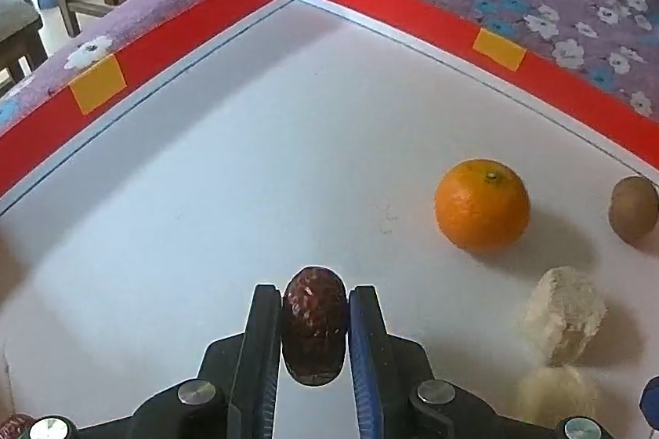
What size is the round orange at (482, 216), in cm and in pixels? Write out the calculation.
True size ≈ 3.1 cm
Opposite edges: (482, 159), (482, 252)
Size in the image = 252 - 159 = 93 px
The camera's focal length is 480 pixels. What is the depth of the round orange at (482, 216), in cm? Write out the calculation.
Depth = focal length × true size / size in the image = 480 × 3.1 / 93 = 16.0 cm
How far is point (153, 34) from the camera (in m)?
0.203
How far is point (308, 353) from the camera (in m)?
0.109
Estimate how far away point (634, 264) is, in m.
0.165
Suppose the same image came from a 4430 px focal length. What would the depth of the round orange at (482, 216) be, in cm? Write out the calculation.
Depth = focal length × true size / size in the image = 4430 × 3.1 / 93 = 147.7 cm
